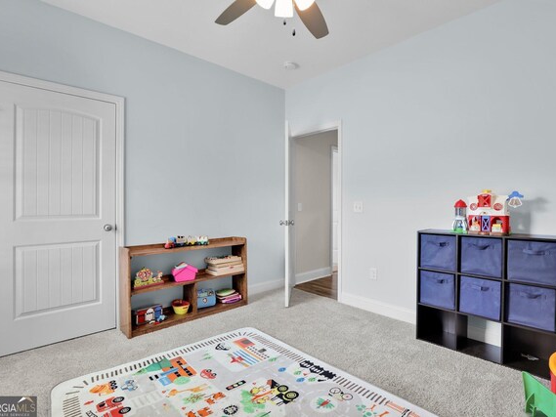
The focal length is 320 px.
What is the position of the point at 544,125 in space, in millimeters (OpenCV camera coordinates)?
(1889, -588, 2188)

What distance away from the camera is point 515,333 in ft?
7.41

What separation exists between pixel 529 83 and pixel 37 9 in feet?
12.1

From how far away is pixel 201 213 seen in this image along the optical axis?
3430 mm

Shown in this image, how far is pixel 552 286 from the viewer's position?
75.0 inches

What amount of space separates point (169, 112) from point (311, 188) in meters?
2.20

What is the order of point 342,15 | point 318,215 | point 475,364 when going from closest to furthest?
1. point 475,364
2. point 342,15
3. point 318,215

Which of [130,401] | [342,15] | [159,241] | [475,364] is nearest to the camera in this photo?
[130,401]

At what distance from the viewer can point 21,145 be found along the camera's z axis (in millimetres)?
2408

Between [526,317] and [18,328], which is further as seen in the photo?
[18,328]

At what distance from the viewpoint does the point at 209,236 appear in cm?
351

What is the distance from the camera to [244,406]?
1725mm

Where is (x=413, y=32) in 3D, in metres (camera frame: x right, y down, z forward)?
(1.23, -1.59, 2.82)

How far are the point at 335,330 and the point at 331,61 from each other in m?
2.73

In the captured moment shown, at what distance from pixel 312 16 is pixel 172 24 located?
1371mm

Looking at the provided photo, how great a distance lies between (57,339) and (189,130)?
2.16 meters

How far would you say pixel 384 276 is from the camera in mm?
3145

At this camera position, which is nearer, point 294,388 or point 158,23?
point 294,388

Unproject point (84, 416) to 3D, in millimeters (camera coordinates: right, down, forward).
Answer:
(-990, 1067, 1657)

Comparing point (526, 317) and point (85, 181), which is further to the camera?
point (85, 181)

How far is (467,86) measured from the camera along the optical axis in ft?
8.40

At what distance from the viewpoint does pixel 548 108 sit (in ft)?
7.13

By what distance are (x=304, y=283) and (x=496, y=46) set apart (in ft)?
11.0
